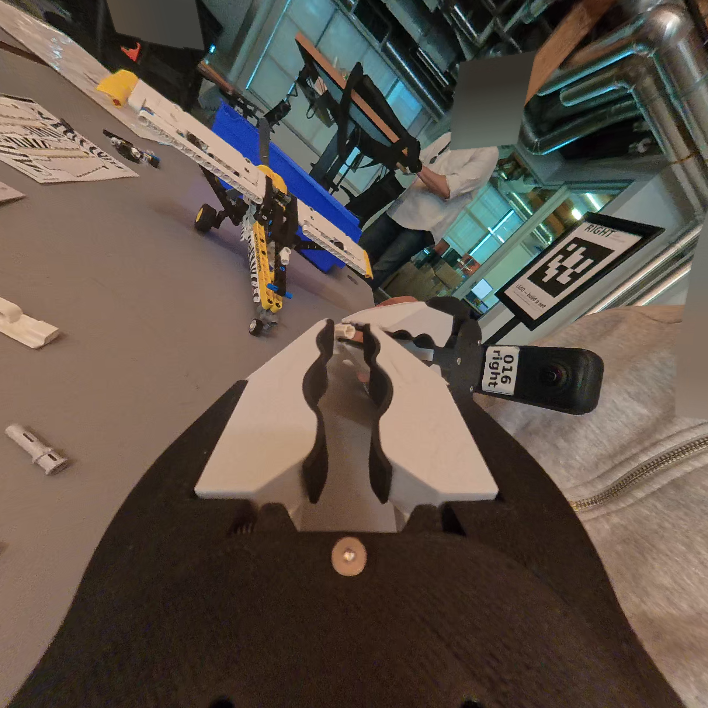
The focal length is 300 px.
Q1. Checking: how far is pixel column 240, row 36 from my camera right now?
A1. Depth: 15 feet.

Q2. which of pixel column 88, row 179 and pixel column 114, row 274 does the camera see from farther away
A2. Pixel column 88, row 179 sits farther back.

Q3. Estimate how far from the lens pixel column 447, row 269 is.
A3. Around 16 feet.

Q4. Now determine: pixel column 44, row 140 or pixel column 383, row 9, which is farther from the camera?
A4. Looks like pixel column 383, row 9.

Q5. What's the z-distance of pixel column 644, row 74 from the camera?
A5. It's about 6 feet away.

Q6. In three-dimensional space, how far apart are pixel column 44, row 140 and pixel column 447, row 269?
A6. About 17 feet, straight-line.

